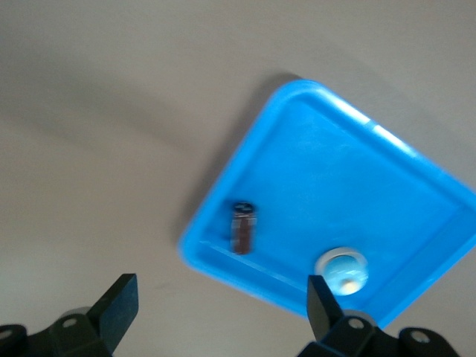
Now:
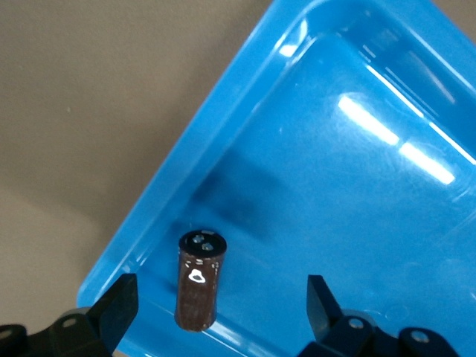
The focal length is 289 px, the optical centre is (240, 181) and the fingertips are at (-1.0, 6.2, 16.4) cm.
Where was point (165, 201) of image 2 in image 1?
[220, 190]
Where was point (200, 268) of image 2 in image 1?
[244, 220]
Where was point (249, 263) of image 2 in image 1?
[266, 217]
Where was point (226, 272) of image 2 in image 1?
[256, 222]
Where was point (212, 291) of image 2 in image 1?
[250, 232]
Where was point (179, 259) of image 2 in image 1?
[232, 217]
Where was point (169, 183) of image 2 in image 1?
[223, 181]
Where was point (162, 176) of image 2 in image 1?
[219, 179]
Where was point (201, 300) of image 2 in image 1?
[245, 237]
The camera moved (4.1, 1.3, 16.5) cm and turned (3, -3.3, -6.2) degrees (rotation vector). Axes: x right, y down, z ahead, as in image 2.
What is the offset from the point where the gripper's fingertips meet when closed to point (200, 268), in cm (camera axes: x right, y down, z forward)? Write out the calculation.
Match in image 1: (244, 220)
Lens distortion: small
With the camera's turn undone = (244, 220) rotated by (-3, 3.3, 6.2) degrees = (256, 237)
Disparity in x = 256 − 200 = 56 px
Pixels from centre = 256 − 240 = 16 px
Depth = (focal length × move right − pixels from centre × move ahead) ÷ disparity = (289 × 4.1 − 16 × 16.5) ÷ 56 = (1184.9 − 264) ÷ 56 = 920.9 ÷ 56 = 16.4 cm
Right of the camera = (x − centre x) × depth ÷ focal length = (200 − 240) × 16.4 ÷ 289 = -2.3 cm
Down from the camera = (y − centre y) × depth ÷ focal length = (268 − 181) × 16.4 ÷ 289 = 4.9 cm
From the fingertips = (right, down, depth) − fingertips = (-2.3, 4.9, 16.4) − (-1.0, 6.2, 16.4) = (-1.3, -1.3, 0.0) cm
Between the fingers? maybe
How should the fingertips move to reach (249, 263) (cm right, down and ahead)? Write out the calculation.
Match in image 1: (266, 217)
Lens distortion: small
With the camera's turn undone = (266, 217) rotated by (-3, 3.3, 6.2) degrees = (278, 236)
Disparity in x = 278 − 249 = 29 px
Pixels from centre = 278 − 240 = 38 px
Depth = (focal length × move right − pixels from centre × move ahead) ÷ disparity = (289 × 4.1 − 38 × 16.5) ÷ 29 = (1184.9 − 627) ÷ 29 = 557.9 ÷ 29 = 19.2 cm
Right of the camera = (x − centre x) × depth ÷ focal length = (249 − 240) × 19.2 ÷ 289 = 0.6 cm
Down from the camera = (y − centre y) × depth ÷ focal length = (263 − 181) × 19.2 ÷ 289 = 5.4 cm
From the fingertips = (right, down, depth) − fingertips = (0.6, 5.4, 19.2) − (-1.0, 6.2, 16.4) = (1.6, -0.8, 2.8) cm
Between the fingers? no
